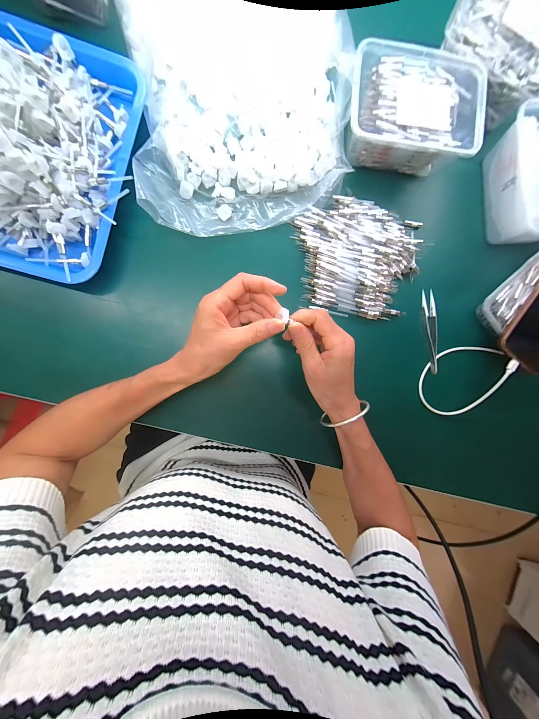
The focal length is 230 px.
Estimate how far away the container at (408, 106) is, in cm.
31.3
